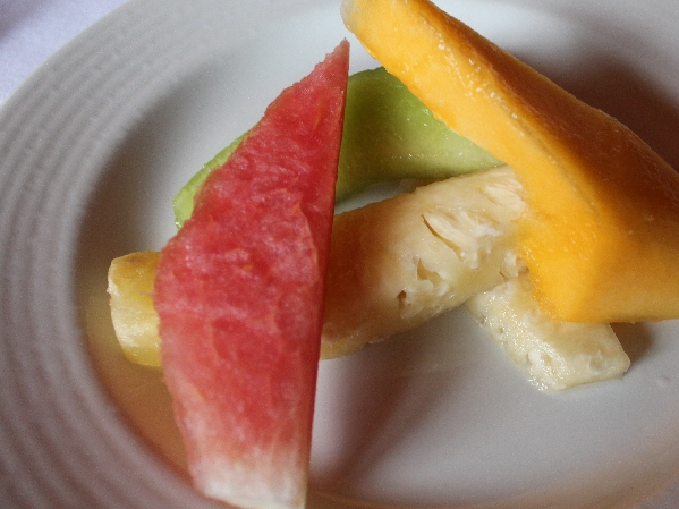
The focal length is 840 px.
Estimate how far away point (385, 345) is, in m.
0.241
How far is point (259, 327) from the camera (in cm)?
19.2
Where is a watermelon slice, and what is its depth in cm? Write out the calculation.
Position in the image: (255, 299)
Endpoints: (225, 500), (344, 41)
Apparent size = √((344 - 225)² + (500 - 41)²) = 474 px
Real size ≈ 11.0 cm
Depth = focal length · real size / apparent size = 840 · 11.0 / 474 = 19.5 cm
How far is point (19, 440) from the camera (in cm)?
19.3
